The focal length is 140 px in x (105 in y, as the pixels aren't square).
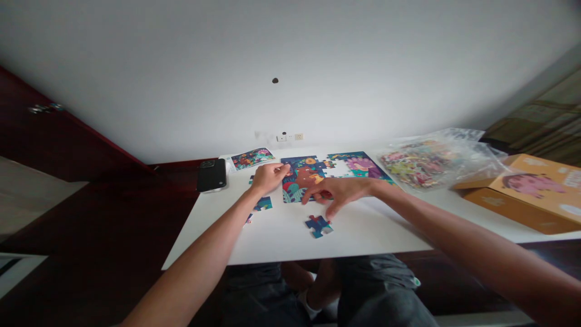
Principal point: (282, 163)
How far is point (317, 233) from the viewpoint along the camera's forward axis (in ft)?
0.976

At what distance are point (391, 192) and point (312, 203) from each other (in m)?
0.174

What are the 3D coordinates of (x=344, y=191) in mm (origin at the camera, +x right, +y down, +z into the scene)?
(129, 78, 292)

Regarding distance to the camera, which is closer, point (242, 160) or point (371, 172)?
point (371, 172)

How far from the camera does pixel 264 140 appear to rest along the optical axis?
1426 mm

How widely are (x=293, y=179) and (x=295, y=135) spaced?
1.032 meters

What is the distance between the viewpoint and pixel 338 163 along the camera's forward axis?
0.478 metres

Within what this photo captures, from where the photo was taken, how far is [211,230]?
0.278 metres

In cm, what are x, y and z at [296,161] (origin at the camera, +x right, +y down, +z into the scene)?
(4.8, -0.9, 51.0)

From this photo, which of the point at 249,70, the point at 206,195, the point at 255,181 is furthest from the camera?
the point at 249,70

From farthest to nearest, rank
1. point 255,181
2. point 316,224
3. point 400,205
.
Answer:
point 255,181
point 316,224
point 400,205

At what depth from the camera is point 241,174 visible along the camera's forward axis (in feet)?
1.571

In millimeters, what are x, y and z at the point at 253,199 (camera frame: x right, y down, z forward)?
(-69, 114, 334)

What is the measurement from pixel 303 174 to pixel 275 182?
12.4 cm

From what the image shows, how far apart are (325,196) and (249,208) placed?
0.191 metres

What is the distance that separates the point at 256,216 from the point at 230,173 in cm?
22.9

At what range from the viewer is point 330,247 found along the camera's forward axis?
0.274m

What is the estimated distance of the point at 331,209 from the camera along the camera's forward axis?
295 mm

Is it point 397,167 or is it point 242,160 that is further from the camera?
point 242,160

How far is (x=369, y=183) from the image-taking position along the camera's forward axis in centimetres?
28.1

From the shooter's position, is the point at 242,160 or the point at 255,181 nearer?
the point at 255,181

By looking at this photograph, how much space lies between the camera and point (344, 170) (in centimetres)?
44.5

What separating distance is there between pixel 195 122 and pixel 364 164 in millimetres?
1910
